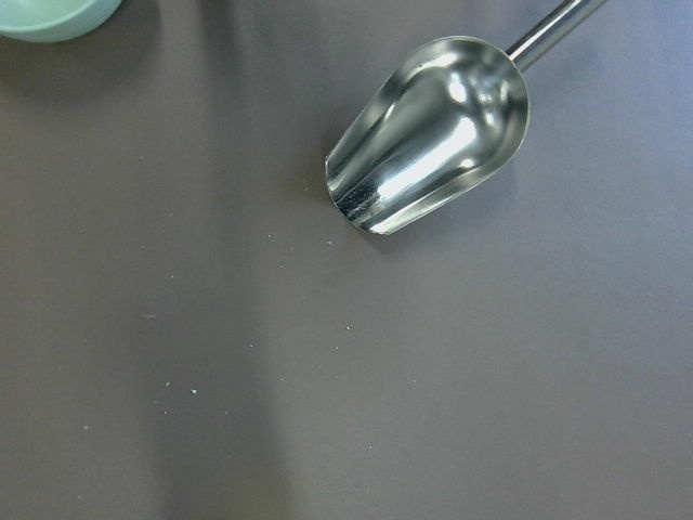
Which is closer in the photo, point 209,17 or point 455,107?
point 455,107

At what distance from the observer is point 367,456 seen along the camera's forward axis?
0.360 meters

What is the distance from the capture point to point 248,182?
0.365 m

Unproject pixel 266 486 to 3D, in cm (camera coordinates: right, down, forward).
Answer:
(-5.8, 16.3, 35.7)

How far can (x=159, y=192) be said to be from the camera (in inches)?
14.27

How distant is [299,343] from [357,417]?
0.222 ft

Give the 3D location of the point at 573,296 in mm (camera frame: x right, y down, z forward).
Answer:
(166, 28, 370)

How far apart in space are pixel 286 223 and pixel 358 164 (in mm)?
68

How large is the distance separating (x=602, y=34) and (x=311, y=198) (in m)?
0.253

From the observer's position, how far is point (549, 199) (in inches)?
14.63

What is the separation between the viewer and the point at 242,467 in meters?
0.357

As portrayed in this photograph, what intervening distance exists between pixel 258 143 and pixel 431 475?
271 millimetres

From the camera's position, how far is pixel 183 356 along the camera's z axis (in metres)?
0.358

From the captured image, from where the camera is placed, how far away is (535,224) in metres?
0.371

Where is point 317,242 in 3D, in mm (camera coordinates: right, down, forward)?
(-22, -12, 365)

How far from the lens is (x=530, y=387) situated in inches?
14.41

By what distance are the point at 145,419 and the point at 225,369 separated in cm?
6.6

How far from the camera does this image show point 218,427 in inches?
14.07

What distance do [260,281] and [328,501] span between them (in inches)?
6.49

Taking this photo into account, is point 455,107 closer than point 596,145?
Yes
